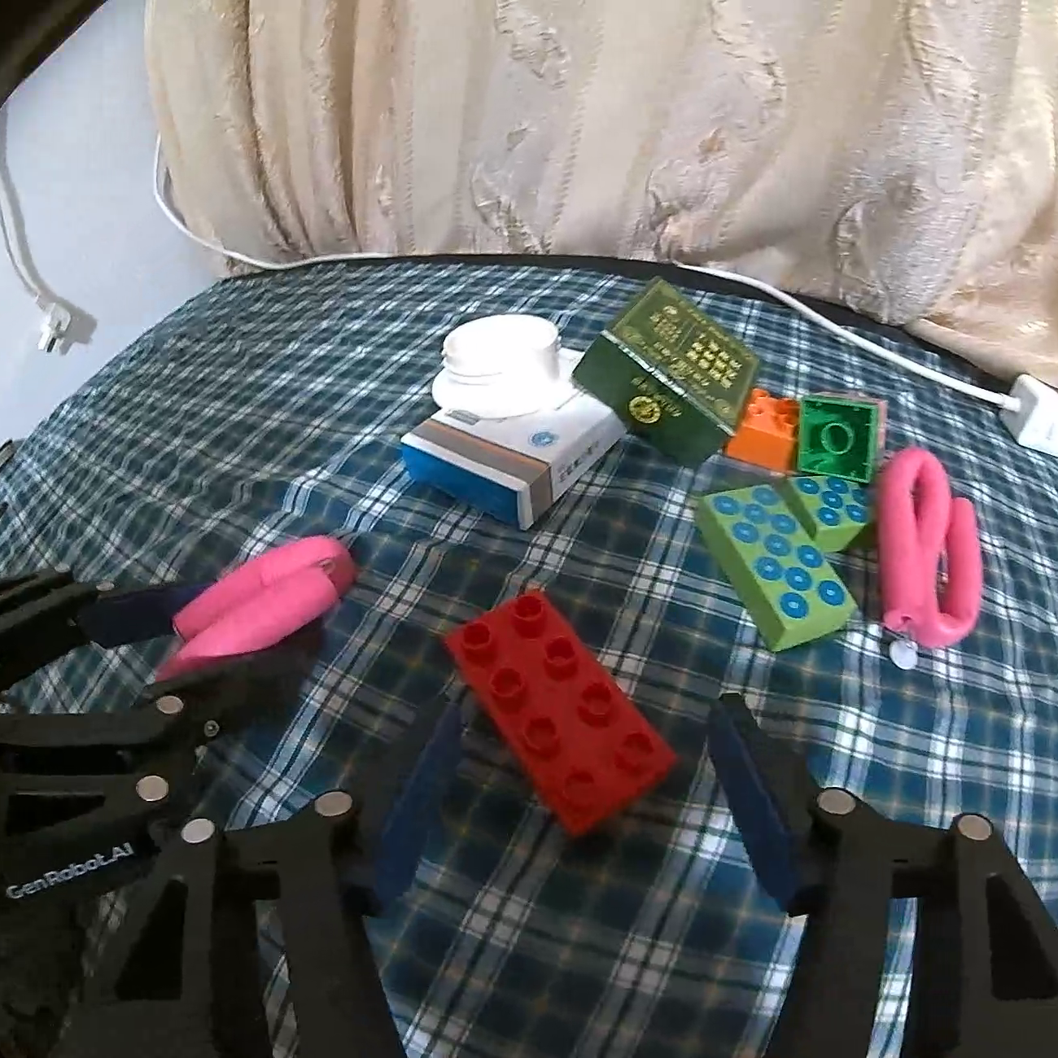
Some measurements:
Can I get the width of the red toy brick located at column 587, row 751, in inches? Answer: 1.2
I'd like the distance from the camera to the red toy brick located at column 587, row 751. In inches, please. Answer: 4.5
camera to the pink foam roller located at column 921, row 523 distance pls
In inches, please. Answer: 6.2
